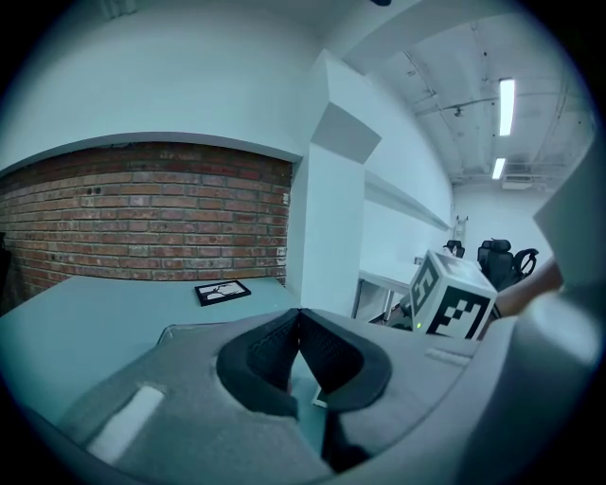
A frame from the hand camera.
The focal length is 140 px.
Q: How far does the point at (420,307) lie from the point of view of this shot?
A: 4.3 inches.
Q: Kindly provide the distance between the point at (182,165) and the point at (303,344).
A: 33.0 inches.
Q: Give the depth of the point at (314,195) relative to the camera.
A: 26.5 inches.
